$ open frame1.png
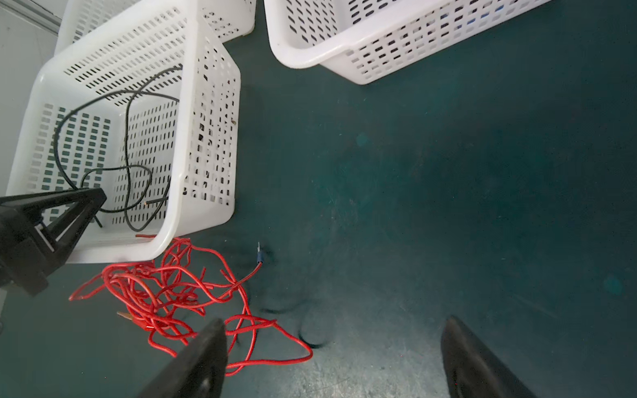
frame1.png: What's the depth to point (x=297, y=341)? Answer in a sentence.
The depth is 26.9 cm.
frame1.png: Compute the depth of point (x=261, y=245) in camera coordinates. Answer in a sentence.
The camera is 31.2 cm from point (x=261, y=245).
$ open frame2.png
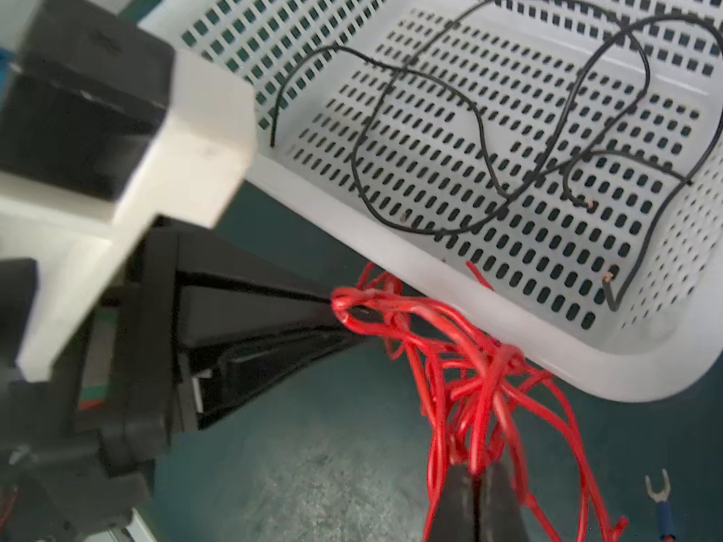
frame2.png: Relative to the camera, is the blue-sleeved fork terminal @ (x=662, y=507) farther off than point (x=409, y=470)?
No.
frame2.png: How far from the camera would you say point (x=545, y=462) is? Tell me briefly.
Close to 25.9 cm.
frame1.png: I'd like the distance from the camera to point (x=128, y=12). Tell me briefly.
Close to 31.5 cm.
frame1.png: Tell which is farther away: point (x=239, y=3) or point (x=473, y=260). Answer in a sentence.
It would be point (x=239, y=3).
